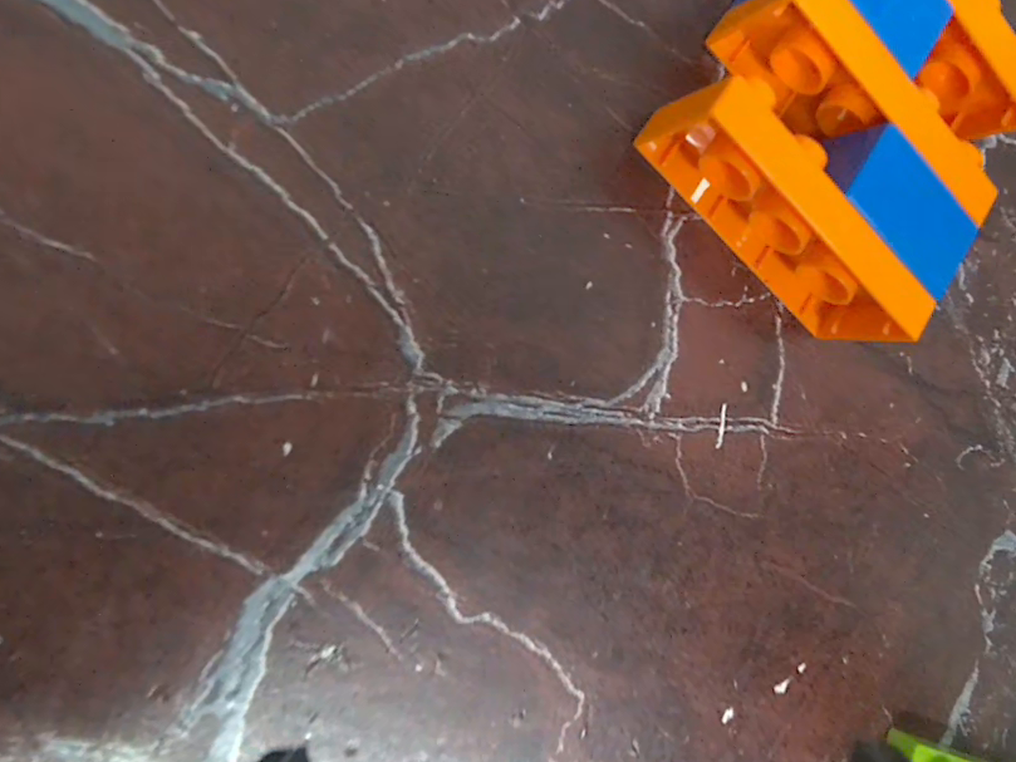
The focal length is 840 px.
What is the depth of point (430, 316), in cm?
16.3
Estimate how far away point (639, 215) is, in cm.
18.2
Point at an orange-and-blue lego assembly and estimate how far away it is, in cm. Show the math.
Position in the image: (825, 158)
Edges: (731, 8), (995, 196)
Apparent size = √((995 - 731)² + (196 - 8)²) = 324 px
Physical size ≈ 6.8 cm
Distance = focal length × physical size / apparent size = 840 × 6.8 / 324 = 17.6 cm
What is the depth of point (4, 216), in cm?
13.5
